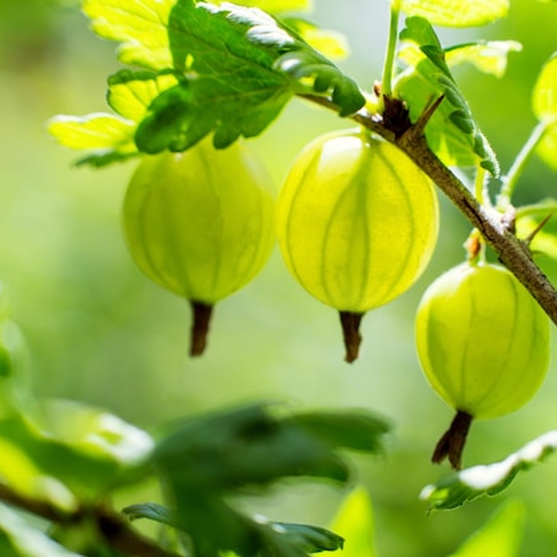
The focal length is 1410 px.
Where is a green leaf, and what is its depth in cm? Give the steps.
Location: (282, 529)
Opposite edges: (122, 510), (341, 542)
Size in pixels = √((341 − 122)² + (542 − 510)²) = 221 px
Real size ≈ 2.2 cm
Depth = focal length × real size ÷ size in pixels = 1410 × 2.2 ÷ 221 = 14.0 cm
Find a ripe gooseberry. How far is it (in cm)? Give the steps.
Location: (357, 223)
Opposite edges: (354, 130), (357, 354)
Size in pixels = √((357 − 354)² + (354 − 130)²) = 224 px
Real size ≈ 2.5 cm
Depth = focal length × real size ÷ size in pixels = 1410 × 2.5 ÷ 224 = 15.7 cm
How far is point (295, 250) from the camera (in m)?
0.155
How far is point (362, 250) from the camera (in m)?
0.154
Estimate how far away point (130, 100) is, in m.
0.155
